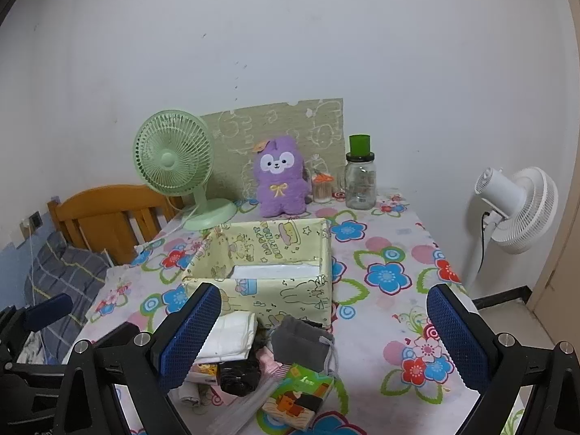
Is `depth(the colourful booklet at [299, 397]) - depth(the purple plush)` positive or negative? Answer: negative
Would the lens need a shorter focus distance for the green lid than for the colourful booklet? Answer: no
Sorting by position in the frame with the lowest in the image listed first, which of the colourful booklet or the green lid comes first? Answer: the colourful booklet
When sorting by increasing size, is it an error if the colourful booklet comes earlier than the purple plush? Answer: no
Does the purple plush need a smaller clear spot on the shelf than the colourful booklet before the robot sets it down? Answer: no
